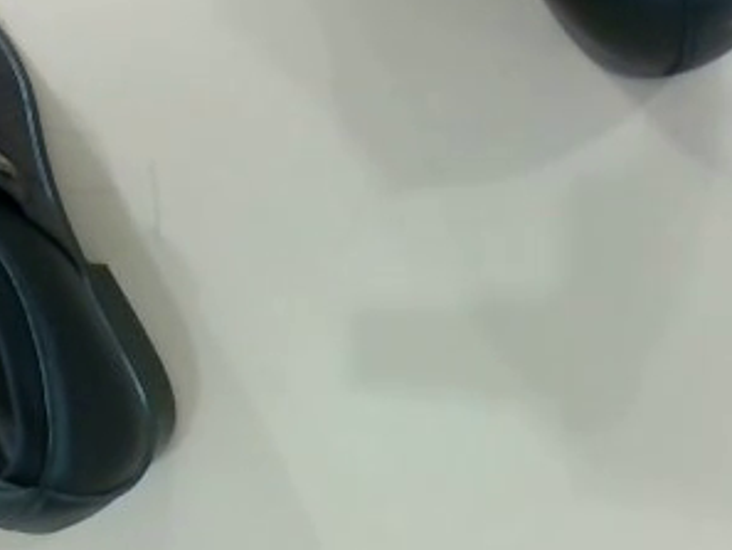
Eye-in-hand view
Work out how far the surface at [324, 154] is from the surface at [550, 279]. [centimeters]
roughly 8.9 cm
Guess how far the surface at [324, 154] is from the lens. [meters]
I'd estimate 0.308 m.
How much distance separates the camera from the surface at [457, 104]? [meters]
It's 0.300 m away.
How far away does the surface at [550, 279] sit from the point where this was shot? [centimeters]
It's 29.9 cm away.
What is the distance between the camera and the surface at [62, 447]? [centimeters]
24.5 cm.
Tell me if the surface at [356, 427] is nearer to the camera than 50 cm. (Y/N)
Y
